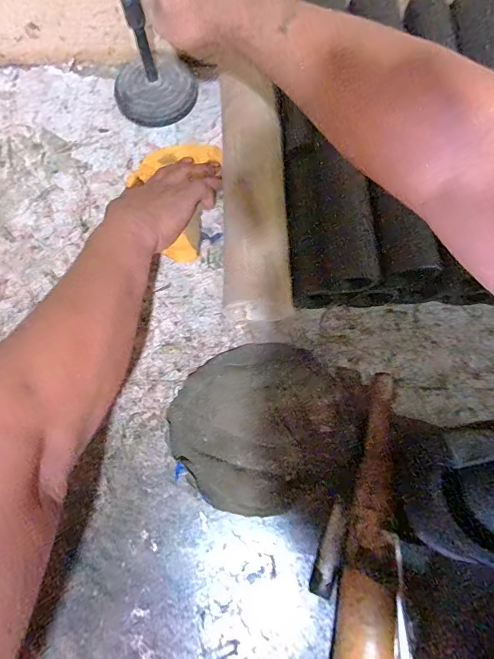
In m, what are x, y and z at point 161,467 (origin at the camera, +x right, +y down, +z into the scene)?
(-0.084, 0.137, 0.395)

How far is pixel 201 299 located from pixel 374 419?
22.6 cm

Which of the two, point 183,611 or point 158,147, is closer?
point 183,611

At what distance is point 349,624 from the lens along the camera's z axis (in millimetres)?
317

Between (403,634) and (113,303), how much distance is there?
1.218 ft

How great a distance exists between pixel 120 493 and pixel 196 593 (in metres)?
0.114

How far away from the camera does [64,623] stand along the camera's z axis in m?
0.351

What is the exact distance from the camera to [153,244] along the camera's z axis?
0.409m

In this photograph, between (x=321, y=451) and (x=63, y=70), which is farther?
(x=63, y=70)

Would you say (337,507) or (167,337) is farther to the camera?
(167,337)

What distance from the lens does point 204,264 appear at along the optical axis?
474 millimetres

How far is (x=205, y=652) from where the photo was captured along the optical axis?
34.5 cm

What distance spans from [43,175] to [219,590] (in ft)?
1.710

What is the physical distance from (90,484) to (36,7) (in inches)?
23.22

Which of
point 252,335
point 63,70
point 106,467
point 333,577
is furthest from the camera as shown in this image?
point 63,70

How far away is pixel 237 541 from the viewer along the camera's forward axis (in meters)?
0.372

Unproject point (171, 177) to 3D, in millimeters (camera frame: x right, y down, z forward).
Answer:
(-90, -180, 475)

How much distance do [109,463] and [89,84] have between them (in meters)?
0.511

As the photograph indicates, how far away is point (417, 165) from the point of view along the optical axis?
247 millimetres

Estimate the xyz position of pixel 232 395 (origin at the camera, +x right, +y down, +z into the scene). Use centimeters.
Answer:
(-1.5, 6.7, 40.6)

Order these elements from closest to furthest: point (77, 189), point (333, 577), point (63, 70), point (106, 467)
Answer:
point (333, 577) → point (106, 467) → point (77, 189) → point (63, 70)

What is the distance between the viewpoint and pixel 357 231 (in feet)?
1.504

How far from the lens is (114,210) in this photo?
42.9 cm
